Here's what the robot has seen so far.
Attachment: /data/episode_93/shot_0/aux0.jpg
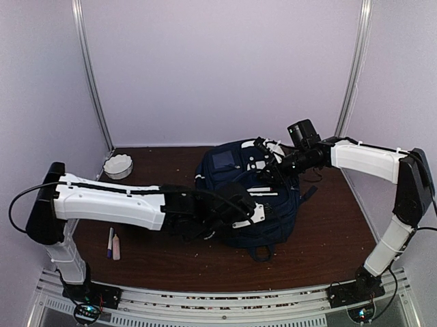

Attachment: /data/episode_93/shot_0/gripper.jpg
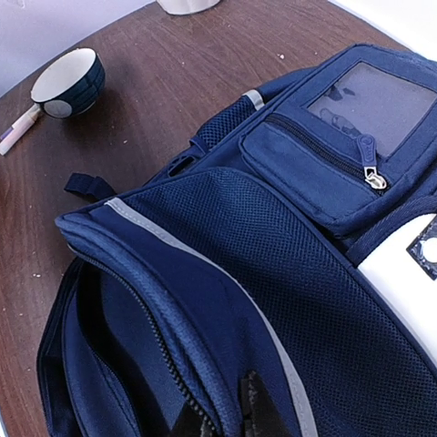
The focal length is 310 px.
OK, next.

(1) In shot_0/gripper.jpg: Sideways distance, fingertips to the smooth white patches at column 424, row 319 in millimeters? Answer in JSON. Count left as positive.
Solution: {"left_mm": -97}
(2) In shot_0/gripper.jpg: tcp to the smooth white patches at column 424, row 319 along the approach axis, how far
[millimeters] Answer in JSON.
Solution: {"estimate_mm": 32}
